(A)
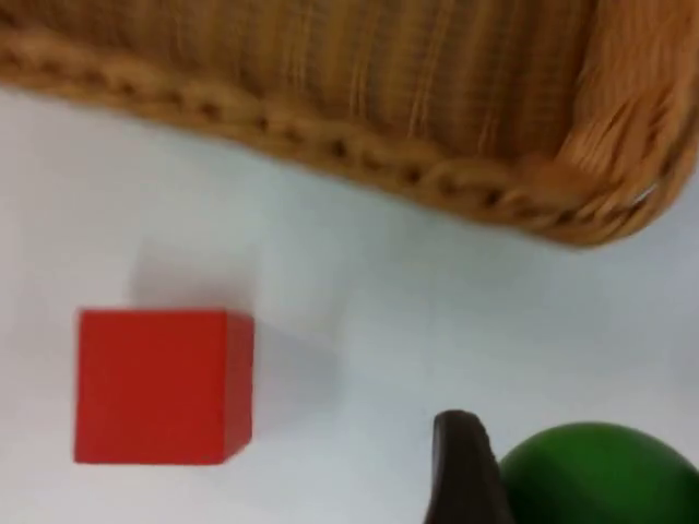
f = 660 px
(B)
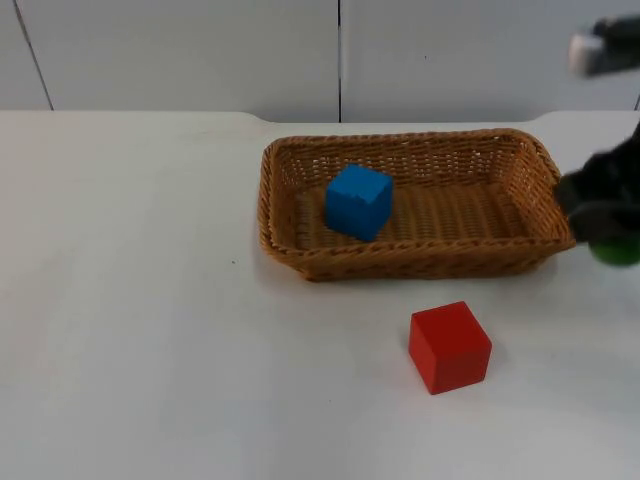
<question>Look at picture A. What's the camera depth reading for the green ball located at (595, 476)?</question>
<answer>109 millimetres</answer>
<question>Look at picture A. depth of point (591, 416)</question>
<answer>249 millimetres</answer>
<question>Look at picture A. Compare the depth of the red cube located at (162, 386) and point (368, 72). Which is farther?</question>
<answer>Point (368, 72)</answer>
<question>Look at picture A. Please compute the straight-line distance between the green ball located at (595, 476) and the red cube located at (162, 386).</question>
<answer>134 millimetres</answer>
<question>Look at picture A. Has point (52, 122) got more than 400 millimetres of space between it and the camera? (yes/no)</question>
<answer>No</answer>
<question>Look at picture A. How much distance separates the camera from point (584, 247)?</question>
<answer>197 millimetres</answer>
